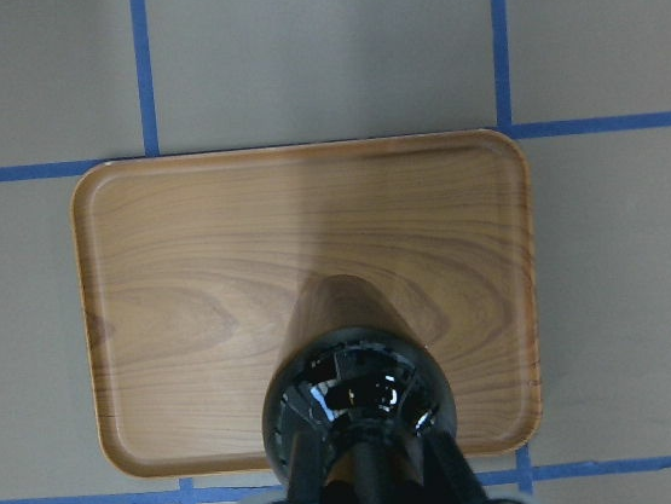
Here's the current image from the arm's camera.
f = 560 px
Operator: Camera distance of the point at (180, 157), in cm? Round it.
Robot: 38 centimeters
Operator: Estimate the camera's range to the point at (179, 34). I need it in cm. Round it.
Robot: 38 centimeters
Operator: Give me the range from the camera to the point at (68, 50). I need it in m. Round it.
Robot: 0.39 meters
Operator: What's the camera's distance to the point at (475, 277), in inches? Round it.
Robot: 15 inches
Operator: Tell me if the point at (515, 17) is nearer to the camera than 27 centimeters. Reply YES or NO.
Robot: NO
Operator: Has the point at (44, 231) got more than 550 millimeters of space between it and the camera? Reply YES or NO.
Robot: NO
